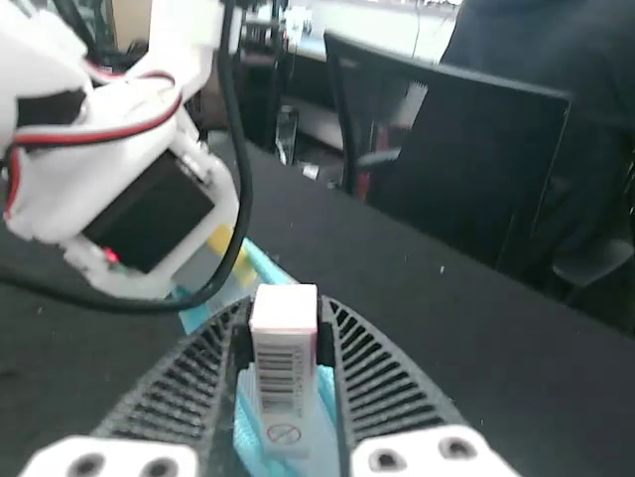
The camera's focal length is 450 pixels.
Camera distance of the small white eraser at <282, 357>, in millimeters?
Somewhere near 125 millimeters.

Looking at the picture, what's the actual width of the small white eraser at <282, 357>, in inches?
About 0.7 inches.

